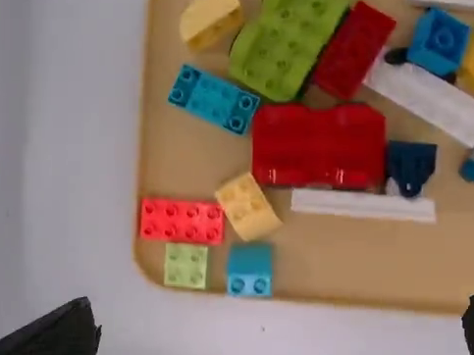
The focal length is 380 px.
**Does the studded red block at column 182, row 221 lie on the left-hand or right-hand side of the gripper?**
left

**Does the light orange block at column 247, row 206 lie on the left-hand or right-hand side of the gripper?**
left

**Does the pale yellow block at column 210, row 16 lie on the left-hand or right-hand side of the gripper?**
left

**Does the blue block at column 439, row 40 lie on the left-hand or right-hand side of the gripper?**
right

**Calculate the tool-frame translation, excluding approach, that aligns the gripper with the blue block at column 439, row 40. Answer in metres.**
right: 0.109m, up: 0.043m

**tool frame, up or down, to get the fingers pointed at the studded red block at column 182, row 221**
down

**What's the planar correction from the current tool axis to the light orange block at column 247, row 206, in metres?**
left: 0.025m, down: 0.071m

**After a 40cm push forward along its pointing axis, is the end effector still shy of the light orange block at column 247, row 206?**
no

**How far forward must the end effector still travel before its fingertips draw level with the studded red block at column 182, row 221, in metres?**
0.180m

